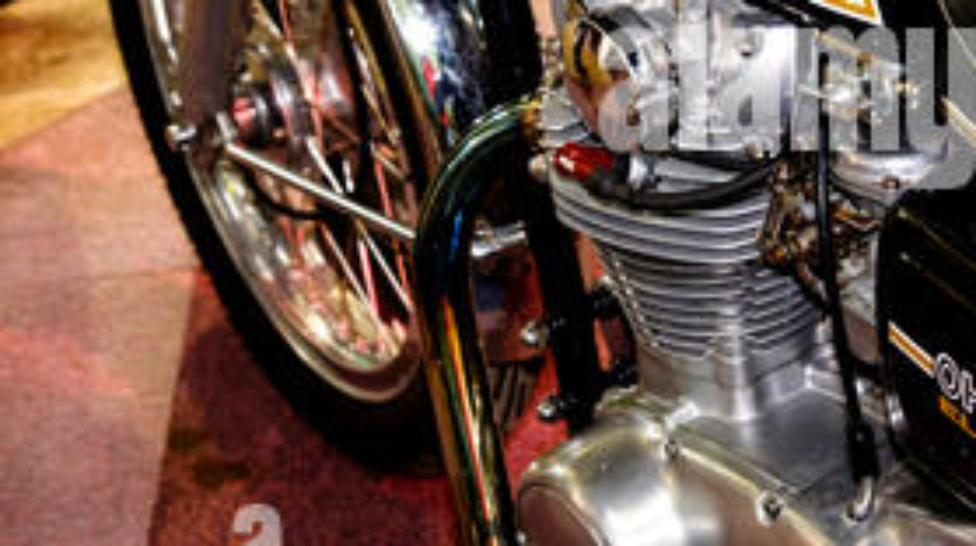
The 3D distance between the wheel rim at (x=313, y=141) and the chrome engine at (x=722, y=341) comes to 2ft.
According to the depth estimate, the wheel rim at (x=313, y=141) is 8ft from the camera.
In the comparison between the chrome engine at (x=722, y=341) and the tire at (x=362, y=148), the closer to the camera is the chrome engine.
